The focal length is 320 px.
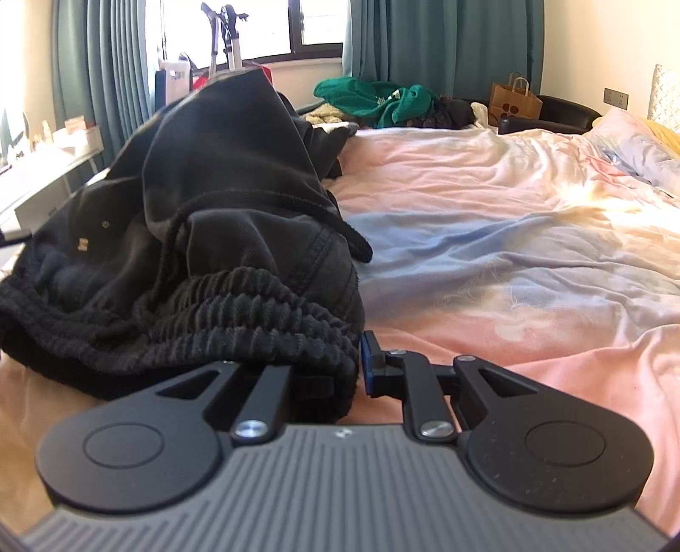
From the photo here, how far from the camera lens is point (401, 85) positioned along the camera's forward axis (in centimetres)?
154.1

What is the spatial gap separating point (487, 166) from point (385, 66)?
1.35 m

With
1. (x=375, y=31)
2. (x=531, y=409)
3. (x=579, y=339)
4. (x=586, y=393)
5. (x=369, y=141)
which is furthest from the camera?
(x=375, y=31)

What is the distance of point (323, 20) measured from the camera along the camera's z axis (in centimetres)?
146.0

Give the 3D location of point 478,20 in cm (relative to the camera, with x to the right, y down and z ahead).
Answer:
(80.9, -157.2, 132.7)

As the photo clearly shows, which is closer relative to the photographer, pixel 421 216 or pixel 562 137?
pixel 421 216

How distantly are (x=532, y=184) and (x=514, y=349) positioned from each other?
0.40 metres

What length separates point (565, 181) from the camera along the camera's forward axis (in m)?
0.48

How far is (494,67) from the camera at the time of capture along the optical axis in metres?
1.51

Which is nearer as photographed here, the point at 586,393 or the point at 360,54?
the point at 586,393

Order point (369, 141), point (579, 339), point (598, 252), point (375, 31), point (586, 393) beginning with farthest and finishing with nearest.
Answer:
1. point (375, 31)
2. point (369, 141)
3. point (598, 252)
4. point (579, 339)
5. point (586, 393)

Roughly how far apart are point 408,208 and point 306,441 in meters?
0.35

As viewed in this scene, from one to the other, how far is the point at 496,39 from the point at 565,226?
1902mm

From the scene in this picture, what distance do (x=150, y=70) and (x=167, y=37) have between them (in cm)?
39.1

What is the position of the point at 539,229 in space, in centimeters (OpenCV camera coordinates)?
(23.5, -5.8, 33.2)

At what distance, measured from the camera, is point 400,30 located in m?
1.36

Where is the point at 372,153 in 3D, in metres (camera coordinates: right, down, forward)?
(0.047, -0.222, 0.539)

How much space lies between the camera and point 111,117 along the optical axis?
1357 millimetres

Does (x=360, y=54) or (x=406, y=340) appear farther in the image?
(x=360, y=54)

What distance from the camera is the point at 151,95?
1341 millimetres

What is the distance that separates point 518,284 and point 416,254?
101 millimetres

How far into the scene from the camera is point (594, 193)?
43.8 centimetres

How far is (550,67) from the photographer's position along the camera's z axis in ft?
4.80
